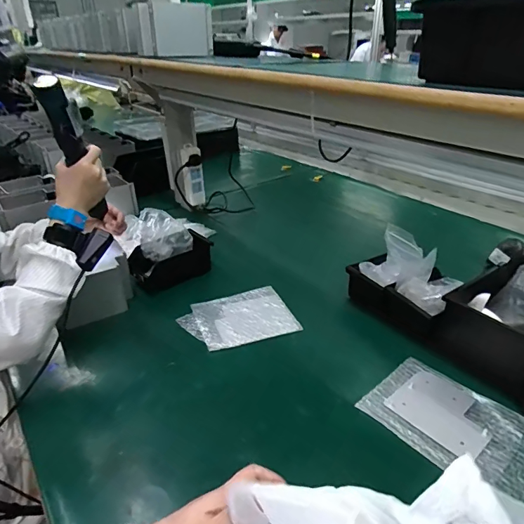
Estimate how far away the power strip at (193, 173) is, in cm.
122.1
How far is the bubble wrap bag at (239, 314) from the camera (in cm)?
80.2
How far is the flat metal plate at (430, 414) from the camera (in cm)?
59.9
